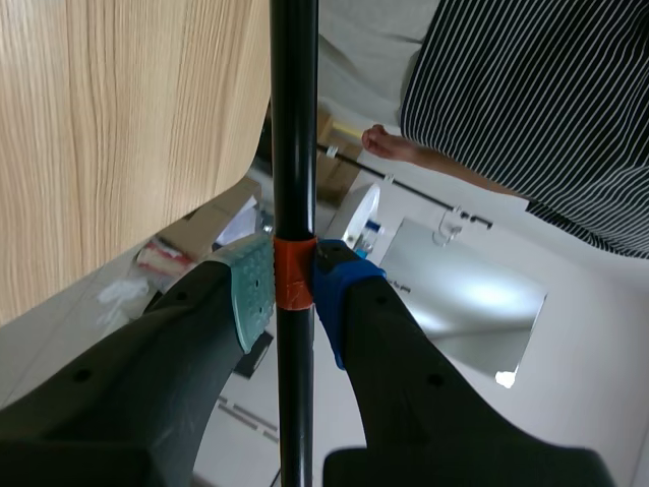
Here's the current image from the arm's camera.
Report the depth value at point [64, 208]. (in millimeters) around 245 mm
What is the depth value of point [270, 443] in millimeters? around 2301 mm
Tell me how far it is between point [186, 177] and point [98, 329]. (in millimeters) around 1633 mm
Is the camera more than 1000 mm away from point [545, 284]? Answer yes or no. yes
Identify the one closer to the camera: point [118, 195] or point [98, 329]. point [118, 195]
